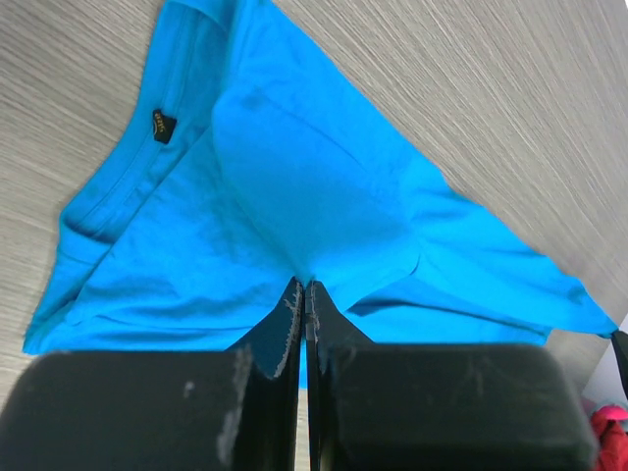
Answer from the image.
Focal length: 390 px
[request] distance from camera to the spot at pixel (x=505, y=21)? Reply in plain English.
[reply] Somewhere near 360 millimeters.
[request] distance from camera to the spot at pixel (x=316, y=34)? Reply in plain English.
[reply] Somewhere near 273 millimeters.
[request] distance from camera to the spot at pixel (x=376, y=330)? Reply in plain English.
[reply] Somewhere near 374 millimeters.
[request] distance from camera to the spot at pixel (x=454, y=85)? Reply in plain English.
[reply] Somewhere near 351 millimeters.
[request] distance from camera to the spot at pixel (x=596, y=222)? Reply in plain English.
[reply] Somewhere near 560 millimeters.
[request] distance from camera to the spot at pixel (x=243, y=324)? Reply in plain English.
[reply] Somewhere near 297 millimeters.
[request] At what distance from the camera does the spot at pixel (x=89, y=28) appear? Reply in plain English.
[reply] Maybe 209 millimeters.
